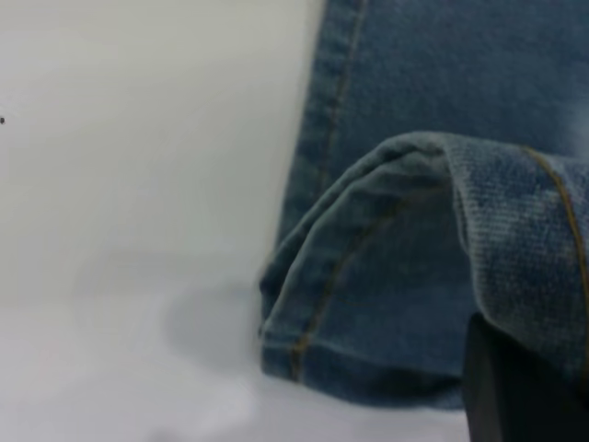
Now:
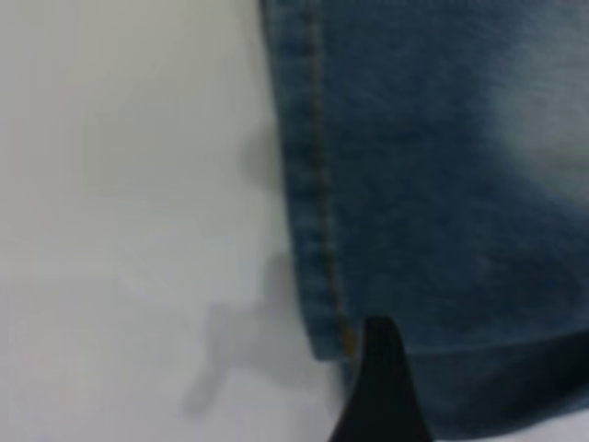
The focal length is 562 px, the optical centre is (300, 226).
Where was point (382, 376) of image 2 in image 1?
on the gripper
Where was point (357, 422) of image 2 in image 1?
on the gripper
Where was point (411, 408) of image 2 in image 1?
on the gripper
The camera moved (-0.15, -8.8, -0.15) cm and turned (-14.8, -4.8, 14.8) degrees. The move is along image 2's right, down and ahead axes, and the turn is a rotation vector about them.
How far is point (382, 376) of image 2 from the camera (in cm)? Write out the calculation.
Same point in image 1: it moves with the camera, so can't triangulate
Depth by eye ≈ 9.9 cm
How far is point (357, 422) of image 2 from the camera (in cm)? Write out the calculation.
Same point in image 1: it moves with the camera, so can't triangulate
Depth by eye ≈ 8.6 cm
